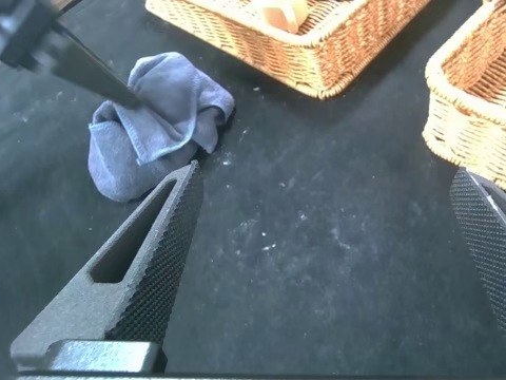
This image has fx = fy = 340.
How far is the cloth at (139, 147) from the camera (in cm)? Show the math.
Actual span ≈ 14.7 cm
Endpoints: (102, 192), (203, 73)
Span in pixels = sqrt((203 - 102)^2 + (192 - 73)^2) = 156 px
Distance = focal length * actual span / span in pixels = 340 * 14.7 / 156 = 32.0 cm
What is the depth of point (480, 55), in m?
0.264
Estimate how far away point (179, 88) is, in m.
0.312
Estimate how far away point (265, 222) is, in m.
0.283
